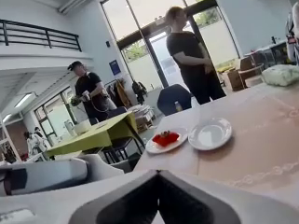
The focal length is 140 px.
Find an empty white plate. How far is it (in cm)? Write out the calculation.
Pixel: (211, 134)
Edge pixels: (189, 142), (231, 128)
Size in the image = sqrt((231 - 189)**2 + (142 - 128)**2) = 44 px
Real size ~ 11.8 cm
Distance from the camera = focal length * real size / size in the image = 140 * 11.8 / 44 = 37.5 cm
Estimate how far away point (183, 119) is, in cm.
59.7
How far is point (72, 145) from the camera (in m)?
1.298
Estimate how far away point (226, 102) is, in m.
0.556
